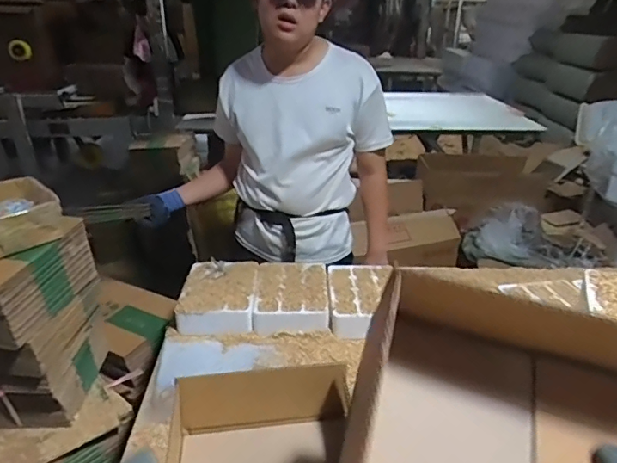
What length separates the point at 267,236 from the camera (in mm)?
1354

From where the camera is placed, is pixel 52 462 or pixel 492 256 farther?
pixel 492 256

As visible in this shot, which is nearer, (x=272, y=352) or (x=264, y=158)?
(x=272, y=352)

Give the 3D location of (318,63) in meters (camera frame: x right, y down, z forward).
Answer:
(0.025, -0.420, 1.208)

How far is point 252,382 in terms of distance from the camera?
672 mm

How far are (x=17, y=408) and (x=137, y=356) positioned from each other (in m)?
0.35

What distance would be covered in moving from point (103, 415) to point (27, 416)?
172mm

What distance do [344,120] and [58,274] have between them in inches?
30.24

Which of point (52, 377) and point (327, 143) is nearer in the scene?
point (52, 377)

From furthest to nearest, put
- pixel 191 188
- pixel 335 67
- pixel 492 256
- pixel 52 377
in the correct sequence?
pixel 492 256
pixel 191 188
pixel 335 67
pixel 52 377

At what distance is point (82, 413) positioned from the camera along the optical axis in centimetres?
116.2

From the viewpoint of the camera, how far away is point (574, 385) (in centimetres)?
45.2

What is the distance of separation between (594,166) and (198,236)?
2.04 metres

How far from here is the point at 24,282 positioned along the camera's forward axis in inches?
37.12

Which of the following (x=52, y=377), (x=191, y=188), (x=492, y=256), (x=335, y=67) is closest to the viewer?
(x=52, y=377)

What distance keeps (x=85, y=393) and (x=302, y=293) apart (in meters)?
0.60

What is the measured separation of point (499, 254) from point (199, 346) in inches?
61.33

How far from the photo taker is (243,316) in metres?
1.15

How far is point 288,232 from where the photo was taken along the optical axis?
134.4 centimetres

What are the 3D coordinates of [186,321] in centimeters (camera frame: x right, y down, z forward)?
(-28.8, 21.3, 114.6)

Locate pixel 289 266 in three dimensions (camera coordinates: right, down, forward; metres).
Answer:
(-0.053, 0.095, 1.322)

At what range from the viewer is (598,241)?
2478 millimetres

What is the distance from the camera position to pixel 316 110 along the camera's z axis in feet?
4.02
